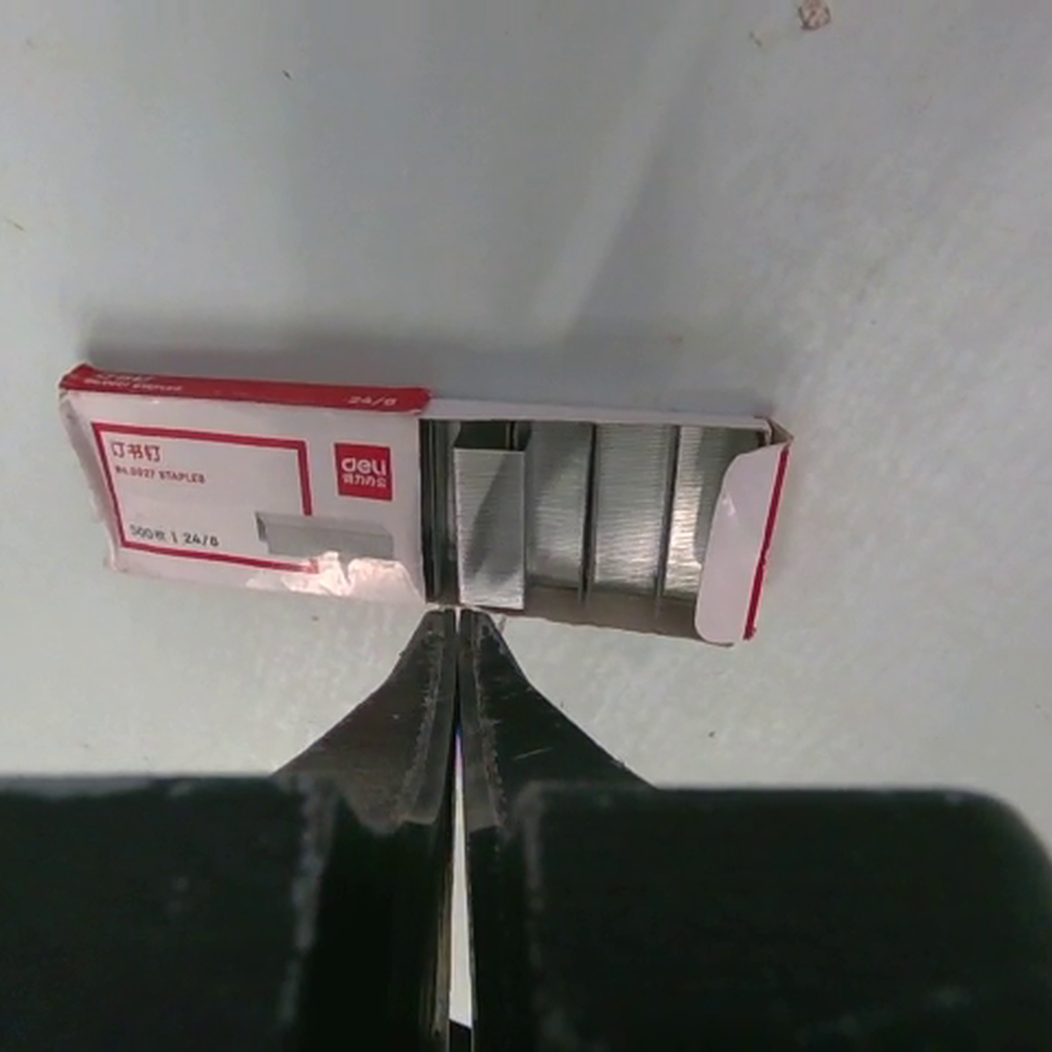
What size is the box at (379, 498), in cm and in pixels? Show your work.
True size ~ 12.4 cm
Edges: (87, 473), (772, 533)
Size in the image = sqrt((772 - 87)**2 + (533 - 473)**2) = 688 px
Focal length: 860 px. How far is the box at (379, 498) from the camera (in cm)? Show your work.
Distance from the camera = focal length * true size / size in the image = 860 * 12.4 / 688 = 15.5 cm
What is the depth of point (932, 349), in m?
0.13
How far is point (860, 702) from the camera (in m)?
0.16
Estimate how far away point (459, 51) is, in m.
0.12
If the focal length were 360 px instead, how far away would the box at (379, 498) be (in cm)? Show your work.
Distance from the camera = focal length * true size / size in the image = 360 * 12.4 / 688 = 6.5 cm
